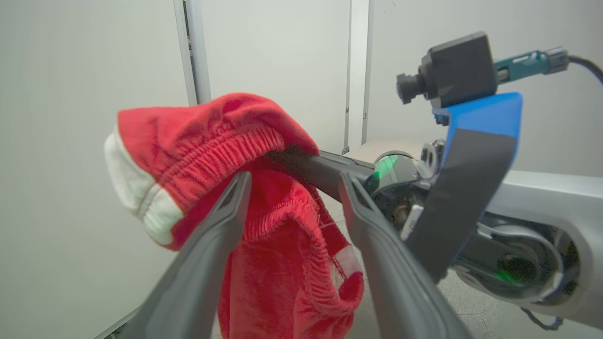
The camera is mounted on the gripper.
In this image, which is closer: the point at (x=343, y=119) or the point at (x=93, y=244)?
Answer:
The point at (x=93, y=244).
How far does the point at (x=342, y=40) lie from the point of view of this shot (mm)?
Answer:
1320 mm.
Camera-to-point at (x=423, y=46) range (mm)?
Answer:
1103 mm.
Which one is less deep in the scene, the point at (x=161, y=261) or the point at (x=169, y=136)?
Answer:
The point at (x=169, y=136).
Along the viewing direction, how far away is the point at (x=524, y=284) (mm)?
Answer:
102 mm.
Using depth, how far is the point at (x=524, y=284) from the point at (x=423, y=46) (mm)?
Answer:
1276 mm.
